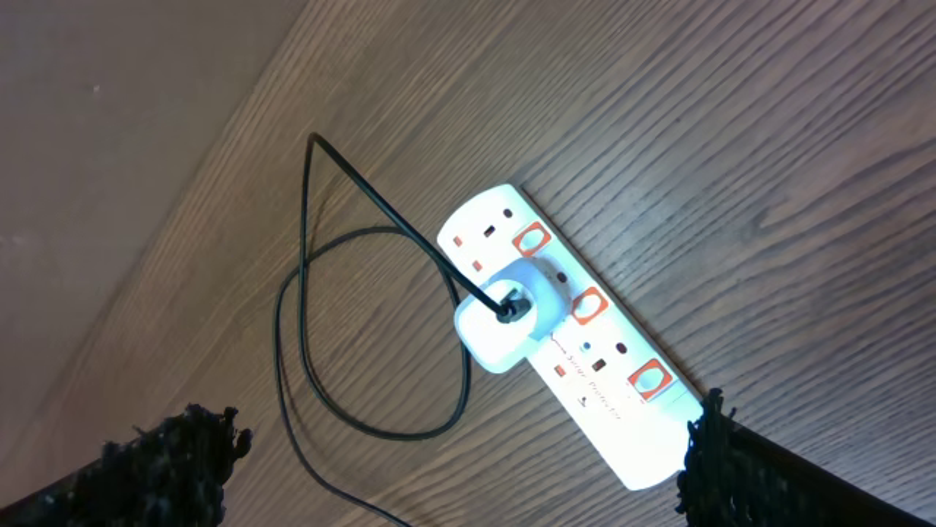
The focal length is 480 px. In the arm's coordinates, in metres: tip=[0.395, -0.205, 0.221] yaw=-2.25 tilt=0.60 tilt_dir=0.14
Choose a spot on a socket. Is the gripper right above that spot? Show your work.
Socket: pixel (587, 352)
Spot straight below the gripper: (625, 308)
Offset right in the picture ≈ -0.020 m
Offset up in the picture ≈ -0.026 m
Picture right, in the arm's axes = (cos(yaw), sin(yaw)) = (cos(-2.25), sin(-2.25)) = (-0.628, -0.778)
Picture up, in the arm's axes = (-sin(yaw), cos(yaw)) = (0.778, -0.628)
Move = offset right × picture right + offset up × picture up = -0.020 × (-0.628, -0.778) + (-0.026) × (0.778, -0.628) = (-0.008, 0.032) m
Target = tip + move = (0.395, -0.205) + (-0.008, 0.032) = (0.387, -0.173) m
Length of the move = √((-0.008)² + 0.032²) = 0.033 m
Lined up (within 0.02 m)? 0.033 ≥ 0.02, so no
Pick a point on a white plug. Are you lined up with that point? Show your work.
White plug: pixel (490, 341)
Spot straight below the gripper: (625, 308)
Offset right in the picture ≈ -0.070 m
Offset up in the picture ≈ -0.020 m
Picture right, in the arm's axes = (cos(yaw), sin(yaw)) = (cos(-2.25), sin(-2.25)) = (-0.628, -0.778)
Picture up, in the arm's axes = (-sin(yaw), cos(yaw)) = (0.778, -0.628)
Move = offset right × picture right + offset up × picture up = -0.070 × (-0.628, -0.778) + (-0.020) × (0.778, -0.628) = (0.028, 0.067) m
Target = tip + move = (0.395, -0.205) + (0.028, 0.067) = (0.423, -0.138) m
Length of the move = √(0.028² + 0.067²) = 0.073 m
Lined up (within 0.02 m)? 0.073 ≥ 0.02, so no
